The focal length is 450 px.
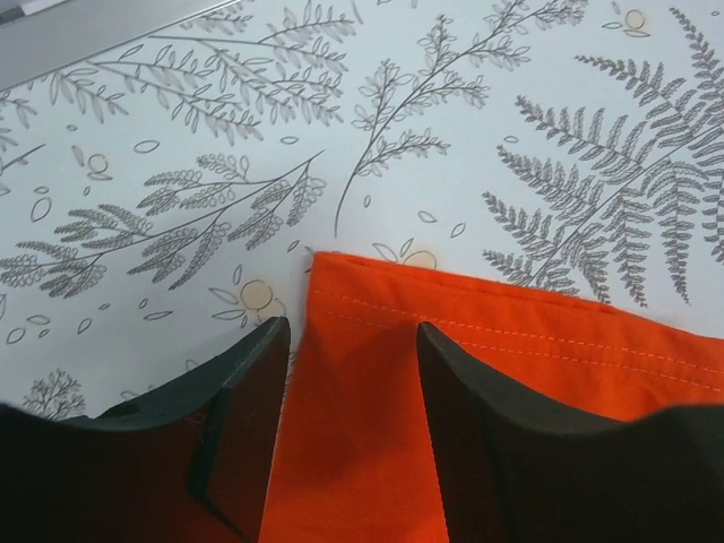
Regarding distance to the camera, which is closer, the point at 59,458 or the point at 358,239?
the point at 59,458

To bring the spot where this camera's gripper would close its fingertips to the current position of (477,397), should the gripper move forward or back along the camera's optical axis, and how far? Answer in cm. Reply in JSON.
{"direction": "back", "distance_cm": 6.7}

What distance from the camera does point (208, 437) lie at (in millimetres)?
72

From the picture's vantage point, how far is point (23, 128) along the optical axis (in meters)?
0.142

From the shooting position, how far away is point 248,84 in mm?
150

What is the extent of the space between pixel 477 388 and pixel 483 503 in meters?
0.022

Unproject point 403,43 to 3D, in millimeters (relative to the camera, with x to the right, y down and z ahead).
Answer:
(18, -82, 155)

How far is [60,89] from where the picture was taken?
143 millimetres

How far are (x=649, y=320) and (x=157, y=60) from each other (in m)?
0.196

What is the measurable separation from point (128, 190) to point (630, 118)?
183mm

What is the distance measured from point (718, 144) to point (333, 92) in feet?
0.492

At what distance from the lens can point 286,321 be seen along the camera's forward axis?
0.491ft

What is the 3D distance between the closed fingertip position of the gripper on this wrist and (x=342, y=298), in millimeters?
11

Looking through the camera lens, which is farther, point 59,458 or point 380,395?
point 380,395

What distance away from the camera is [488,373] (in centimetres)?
9.7

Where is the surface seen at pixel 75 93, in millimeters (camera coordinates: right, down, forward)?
(-91, -60, 144)

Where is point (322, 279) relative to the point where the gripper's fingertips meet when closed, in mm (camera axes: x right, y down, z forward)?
(-9, -16, 3)

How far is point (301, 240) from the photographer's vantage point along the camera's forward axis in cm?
15.3

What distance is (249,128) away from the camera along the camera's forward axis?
5.91 inches

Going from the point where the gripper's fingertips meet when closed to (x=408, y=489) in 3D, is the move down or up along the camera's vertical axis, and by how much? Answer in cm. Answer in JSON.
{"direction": "down", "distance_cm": 5.8}

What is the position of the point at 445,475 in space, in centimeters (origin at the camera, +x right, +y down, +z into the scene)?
(2.1, 4.6, 10.1)

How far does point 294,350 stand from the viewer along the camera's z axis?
0.504 ft

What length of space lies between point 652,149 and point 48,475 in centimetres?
20.1

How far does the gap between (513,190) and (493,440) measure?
0.116m
